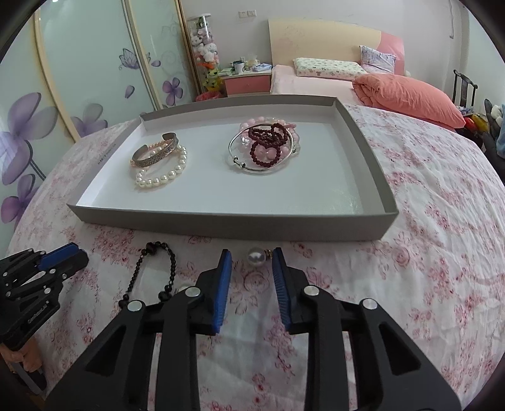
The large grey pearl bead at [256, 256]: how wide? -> Roughly 1.3 centimetres.
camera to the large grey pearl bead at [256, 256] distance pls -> Its depth is about 12.9 centimetres.
